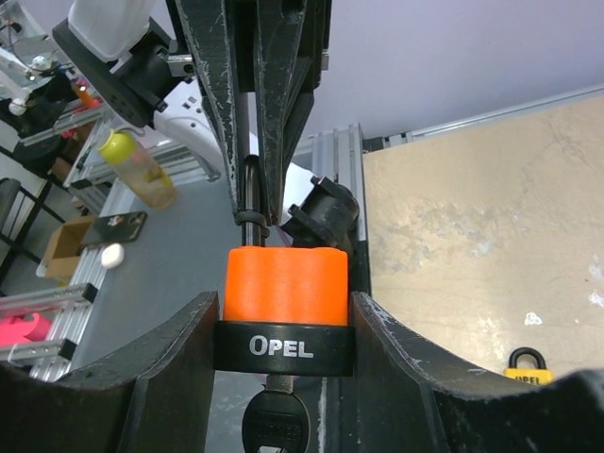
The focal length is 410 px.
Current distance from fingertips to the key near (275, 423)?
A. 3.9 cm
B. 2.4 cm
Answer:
A
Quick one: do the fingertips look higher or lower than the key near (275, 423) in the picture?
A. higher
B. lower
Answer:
A
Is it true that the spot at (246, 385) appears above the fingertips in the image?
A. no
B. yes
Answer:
A
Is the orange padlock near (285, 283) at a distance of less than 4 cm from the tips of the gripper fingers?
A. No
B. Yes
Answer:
B
